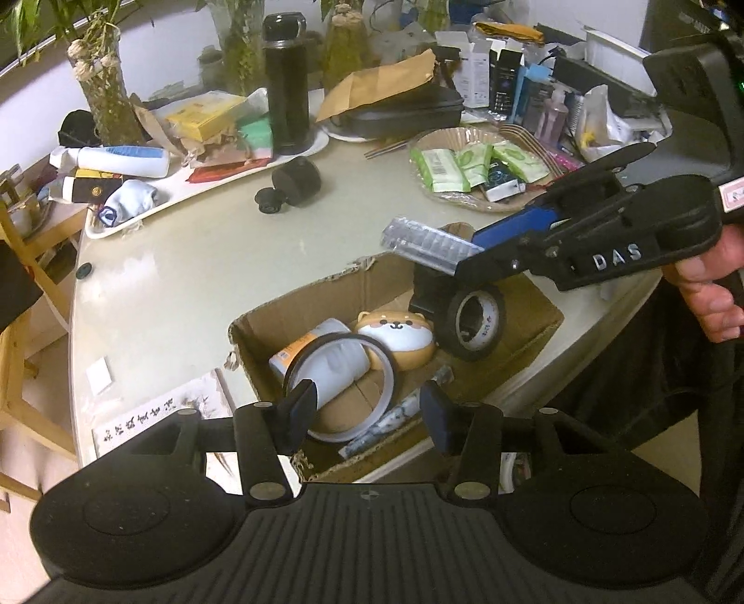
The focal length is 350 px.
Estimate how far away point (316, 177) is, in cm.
41.6
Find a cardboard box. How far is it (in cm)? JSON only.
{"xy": [279, 302], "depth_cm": 25.7}
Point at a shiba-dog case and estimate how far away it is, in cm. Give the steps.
Location: (398, 335)
Opposite edges: (375, 311), (429, 360)
Size in pixels = √((429 - 375)² + (360 - 311)²) = 73 px
Real size ≈ 6.2 cm
Depth = focal length · real size / size in pixels = 350 · 6.2 / 73 = 29.7 cm
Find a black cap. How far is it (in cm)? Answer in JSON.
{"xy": [298, 181], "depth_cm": 40.1}
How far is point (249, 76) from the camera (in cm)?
47.9
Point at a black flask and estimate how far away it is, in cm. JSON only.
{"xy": [286, 93], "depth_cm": 43.9}
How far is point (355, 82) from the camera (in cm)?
47.4
